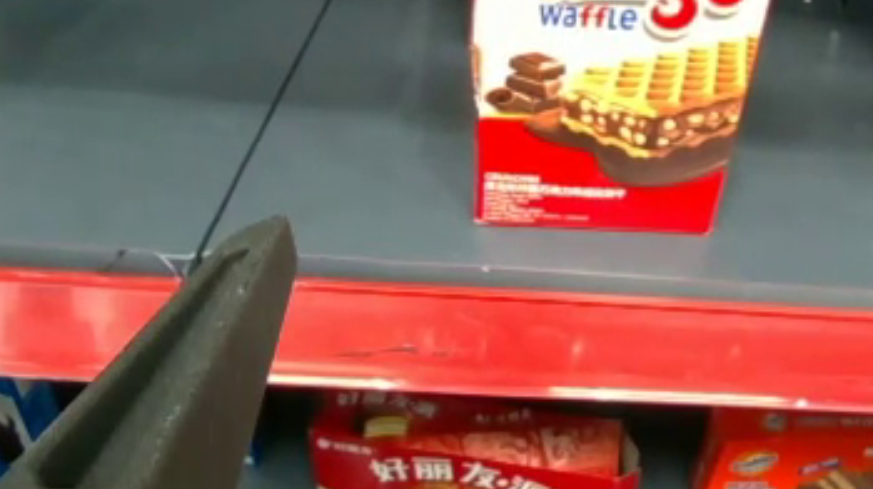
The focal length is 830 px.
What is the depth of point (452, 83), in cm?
41.4
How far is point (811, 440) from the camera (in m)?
0.65
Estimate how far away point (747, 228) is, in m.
0.34
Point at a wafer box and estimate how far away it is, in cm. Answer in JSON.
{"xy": [632, 36], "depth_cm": 27.6}
